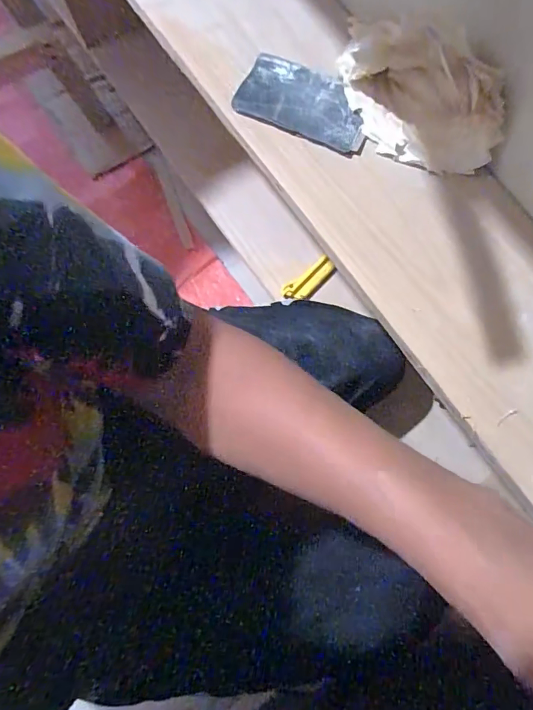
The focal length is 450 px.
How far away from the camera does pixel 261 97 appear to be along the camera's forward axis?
402 millimetres

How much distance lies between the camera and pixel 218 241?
2.863ft

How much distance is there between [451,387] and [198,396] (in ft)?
0.613

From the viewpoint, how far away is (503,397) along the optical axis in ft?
1.048

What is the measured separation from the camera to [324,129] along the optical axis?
0.390m

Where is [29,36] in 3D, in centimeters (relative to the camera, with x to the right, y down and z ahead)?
(-33.5, -47.0, 73.0)

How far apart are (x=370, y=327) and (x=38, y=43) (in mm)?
667

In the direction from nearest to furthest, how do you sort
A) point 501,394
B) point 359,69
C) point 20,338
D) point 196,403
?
point 20,338, point 196,403, point 501,394, point 359,69

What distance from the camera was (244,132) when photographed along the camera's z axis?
402 millimetres

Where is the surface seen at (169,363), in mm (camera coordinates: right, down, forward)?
(-53, 4, 280)

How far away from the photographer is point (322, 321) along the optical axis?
1.857 ft

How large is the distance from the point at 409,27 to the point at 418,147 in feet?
0.302

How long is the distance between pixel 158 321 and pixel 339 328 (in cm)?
32.7

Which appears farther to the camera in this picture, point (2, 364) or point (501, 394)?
point (501, 394)

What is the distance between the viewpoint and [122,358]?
27.4 cm

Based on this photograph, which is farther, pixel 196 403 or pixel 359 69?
pixel 359 69

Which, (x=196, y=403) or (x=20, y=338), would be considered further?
(x=196, y=403)

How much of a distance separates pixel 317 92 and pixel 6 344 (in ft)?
1.065

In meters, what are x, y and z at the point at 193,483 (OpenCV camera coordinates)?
(-0.041, 0.080, 0.293)

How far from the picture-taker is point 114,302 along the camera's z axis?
256 millimetres

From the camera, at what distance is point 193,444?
0.293m

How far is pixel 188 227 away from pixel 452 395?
67.9 centimetres

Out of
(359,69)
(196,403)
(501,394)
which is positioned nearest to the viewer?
(196,403)
